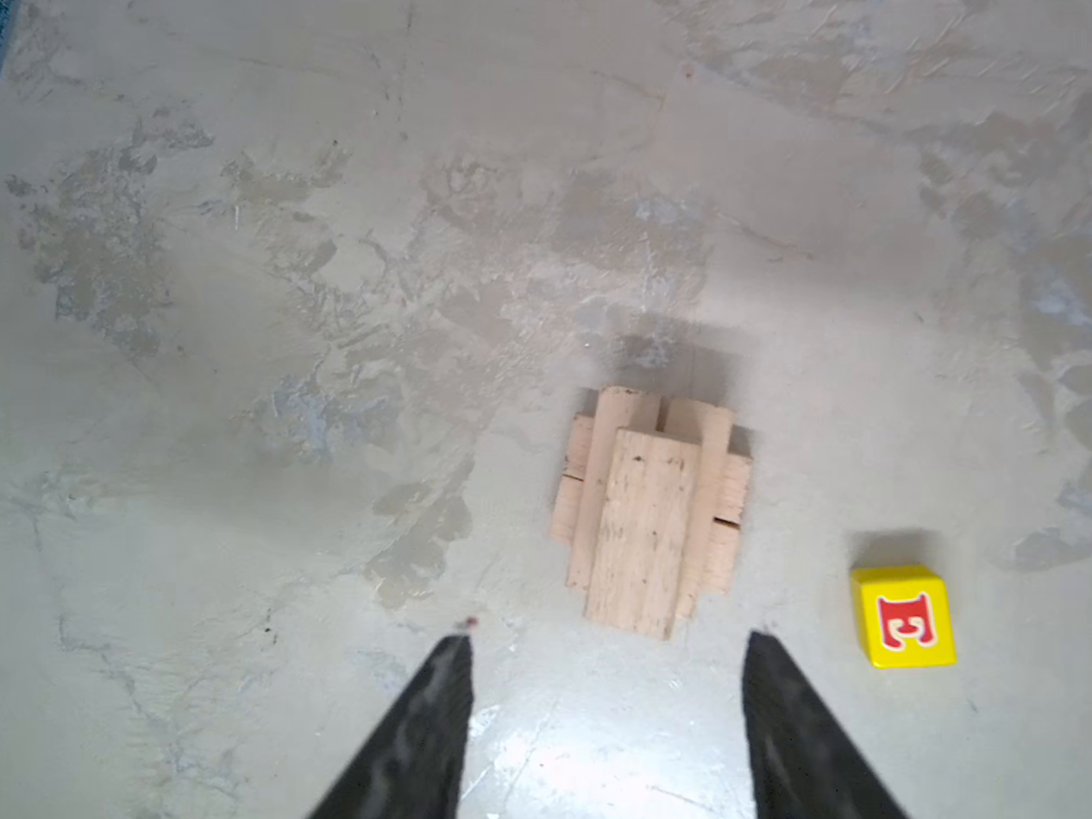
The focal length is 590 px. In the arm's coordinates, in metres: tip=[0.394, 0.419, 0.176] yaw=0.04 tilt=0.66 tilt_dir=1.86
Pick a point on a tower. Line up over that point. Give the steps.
Tower: at (642, 519)
Spot straight below the gripper: (660, 562)
Offset right in the picture ~ -0.006 m
Offset up in the picture ~ 0.012 m
Picture right, in the arm's axes = (cos(yaw), sin(yaw)) = (cos(0.04), sin(0.04)) = (0.999, 0.040)
Picture up, in the arm's axes = (-sin(yaw), cos(yaw)) = (-0.040, 0.999)
Move = offset right * picture right + offset up * picture up = -0.006 * (0.999, 0.040) + 0.012 * (-0.040, 0.999) = (-0.006, 0.012) m
New position = tip + move = (0.394, 0.419) + (-0.006, 0.012) = (0.388, 0.431) m
Length of the move = sqrt((-0.006)**2 + 0.012**2) = 0.013 m
Lined up already (within 0.02 m)? 0.013 < 0.02, so yes
